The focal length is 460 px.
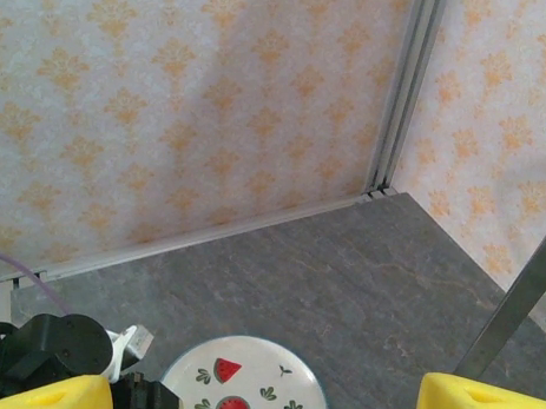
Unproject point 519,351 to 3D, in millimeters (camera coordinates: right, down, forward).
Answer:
(342, 205, 634)

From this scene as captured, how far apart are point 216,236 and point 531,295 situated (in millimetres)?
514

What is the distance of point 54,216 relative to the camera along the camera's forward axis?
0.701m

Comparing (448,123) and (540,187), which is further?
(448,123)

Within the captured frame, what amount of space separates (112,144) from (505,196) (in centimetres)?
58.2

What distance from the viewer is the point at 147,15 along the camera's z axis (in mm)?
579

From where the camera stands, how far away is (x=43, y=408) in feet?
0.241

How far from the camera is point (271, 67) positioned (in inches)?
27.43

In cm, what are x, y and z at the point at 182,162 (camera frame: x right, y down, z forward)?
(-14.5, -6.7, 73.7)

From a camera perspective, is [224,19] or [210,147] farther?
[210,147]

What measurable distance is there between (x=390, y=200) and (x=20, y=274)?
0.645 meters

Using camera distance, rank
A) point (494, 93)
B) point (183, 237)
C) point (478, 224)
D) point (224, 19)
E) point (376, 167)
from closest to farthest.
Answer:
point (224, 19) → point (494, 93) → point (478, 224) → point (183, 237) → point (376, 167)

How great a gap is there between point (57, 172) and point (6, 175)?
65 millimetres

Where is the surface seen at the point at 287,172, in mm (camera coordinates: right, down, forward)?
(25, -57, 844)

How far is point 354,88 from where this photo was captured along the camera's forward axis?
0.786 meters

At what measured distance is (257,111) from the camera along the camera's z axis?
0.736m

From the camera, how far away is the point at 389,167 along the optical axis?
906 millimetres

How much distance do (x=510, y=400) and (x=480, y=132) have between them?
0.700m

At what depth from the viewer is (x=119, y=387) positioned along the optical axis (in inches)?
17.31

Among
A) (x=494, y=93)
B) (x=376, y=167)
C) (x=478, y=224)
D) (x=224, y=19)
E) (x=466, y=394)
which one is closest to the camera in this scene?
(x=466, y=394)

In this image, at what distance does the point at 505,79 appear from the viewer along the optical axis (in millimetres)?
649

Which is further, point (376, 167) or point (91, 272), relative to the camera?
point (376, 167)

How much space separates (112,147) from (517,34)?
57.6 cm
